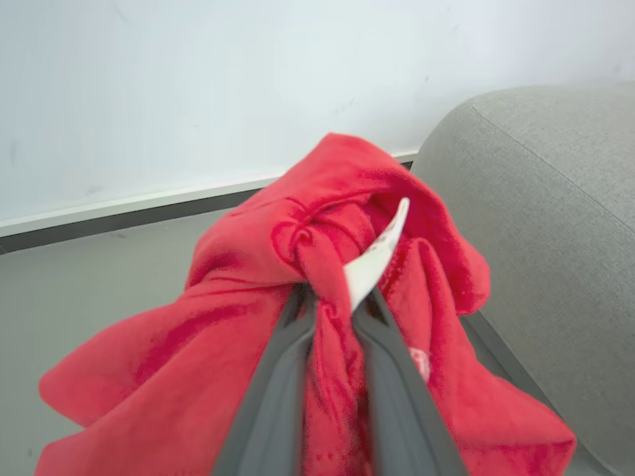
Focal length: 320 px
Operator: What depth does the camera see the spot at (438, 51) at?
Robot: 0.670 m
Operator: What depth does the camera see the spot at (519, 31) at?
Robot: 0.708 m
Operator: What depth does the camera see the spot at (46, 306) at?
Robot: 0.528 m
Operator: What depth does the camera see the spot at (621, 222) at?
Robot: 0.326 m
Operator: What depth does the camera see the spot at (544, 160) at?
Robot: 0.388 m
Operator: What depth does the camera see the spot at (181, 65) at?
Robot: 0.506 m
